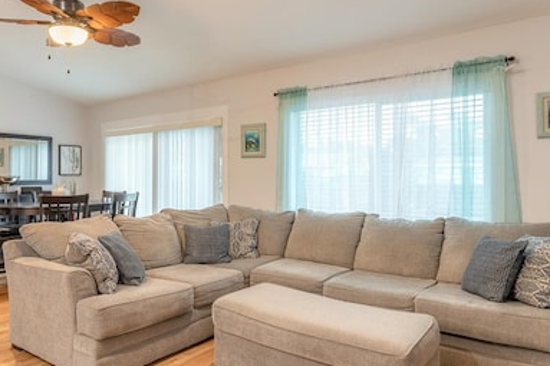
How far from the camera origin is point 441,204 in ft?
12.2

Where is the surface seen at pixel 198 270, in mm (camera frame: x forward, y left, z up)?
(3291, 621, -700)

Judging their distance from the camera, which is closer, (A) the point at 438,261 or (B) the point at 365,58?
(A) the point at 438,261

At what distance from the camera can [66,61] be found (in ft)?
15.6

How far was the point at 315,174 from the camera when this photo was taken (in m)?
4.35

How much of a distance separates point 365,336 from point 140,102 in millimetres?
4802

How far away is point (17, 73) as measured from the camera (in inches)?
205

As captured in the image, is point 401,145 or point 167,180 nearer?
point 401,145

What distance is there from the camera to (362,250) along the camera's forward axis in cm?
357

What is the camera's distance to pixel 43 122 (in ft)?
19.2

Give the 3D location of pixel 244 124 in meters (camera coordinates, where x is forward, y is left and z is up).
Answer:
(4.81, 0.37, 0.69)

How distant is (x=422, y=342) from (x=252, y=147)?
9.95ft

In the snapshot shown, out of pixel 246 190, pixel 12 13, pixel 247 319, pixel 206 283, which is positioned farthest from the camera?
pixel 246 190

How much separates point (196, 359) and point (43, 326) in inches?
39.7

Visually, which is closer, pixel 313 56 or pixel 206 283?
pixel 206 283

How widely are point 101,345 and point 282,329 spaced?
1022mm

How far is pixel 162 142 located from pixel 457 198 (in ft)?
11.9

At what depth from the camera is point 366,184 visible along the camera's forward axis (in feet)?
13.4

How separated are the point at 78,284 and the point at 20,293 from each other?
0.62 meters

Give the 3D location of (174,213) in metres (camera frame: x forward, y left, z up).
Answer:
(3.84, 0.96, -0.28)

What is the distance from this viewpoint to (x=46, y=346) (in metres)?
2.46

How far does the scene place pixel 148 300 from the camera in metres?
2.47

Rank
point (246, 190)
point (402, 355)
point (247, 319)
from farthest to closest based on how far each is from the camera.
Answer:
point (246, 190) → point (247, 319) → point (402, 355)
